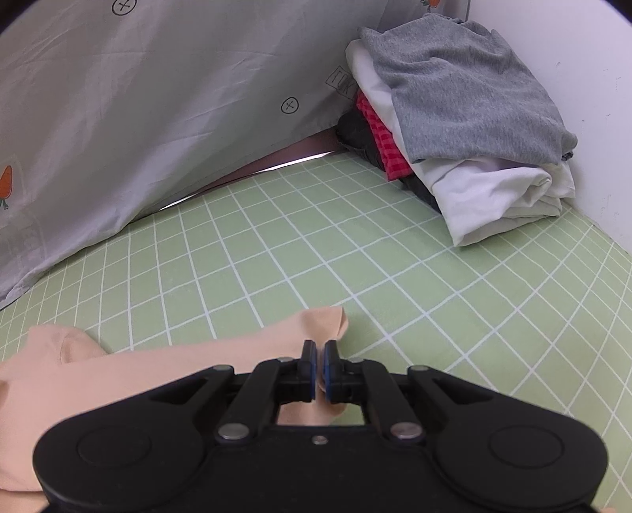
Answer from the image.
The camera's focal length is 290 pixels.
**Question:** What depth would a depth sensor at the camera report for point column 401, row 42? Measure in centimeters.
**Answer:** 27.8 cm

**Question:** In this picture, how far from the camera is point column 149, row 67? Measure in centimeters.
**Answer:** 21.9 cm

**Question:** Check which of point column 272, row 317 and point column 503, row 240 is farther from the camera.
**Answer:** point column 503, row 240

